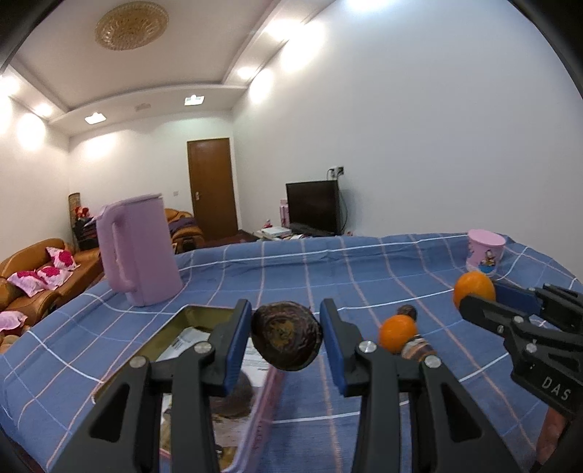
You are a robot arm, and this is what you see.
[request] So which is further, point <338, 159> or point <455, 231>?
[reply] Point <338, 159>.
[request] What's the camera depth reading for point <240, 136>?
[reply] Roughly 372.3cm.
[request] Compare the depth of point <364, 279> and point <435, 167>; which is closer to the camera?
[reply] Point <364, 279>.
